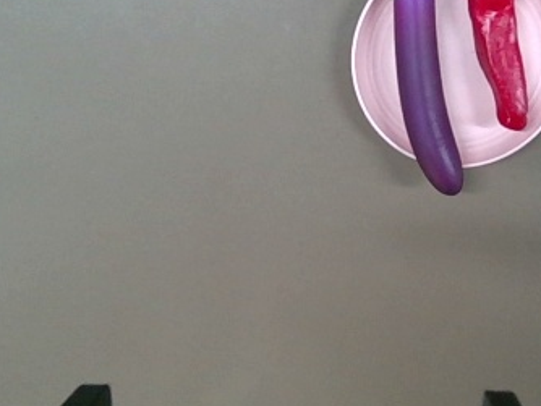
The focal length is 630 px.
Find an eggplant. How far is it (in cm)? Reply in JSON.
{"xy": [426, 70], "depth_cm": 53.5}
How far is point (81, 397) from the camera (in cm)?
14.2
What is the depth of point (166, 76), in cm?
60.6
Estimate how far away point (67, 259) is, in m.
0.657
